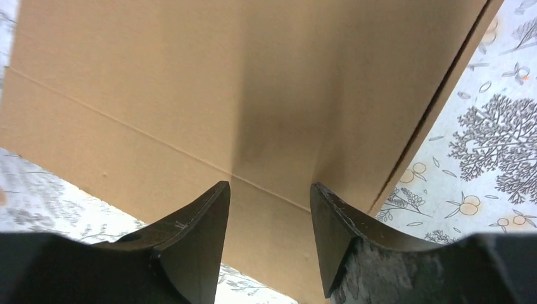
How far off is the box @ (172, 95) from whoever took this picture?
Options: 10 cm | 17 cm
17 cm
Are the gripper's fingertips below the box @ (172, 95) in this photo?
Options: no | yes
yes
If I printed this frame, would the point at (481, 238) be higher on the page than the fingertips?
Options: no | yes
no
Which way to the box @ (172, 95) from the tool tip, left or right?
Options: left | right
left
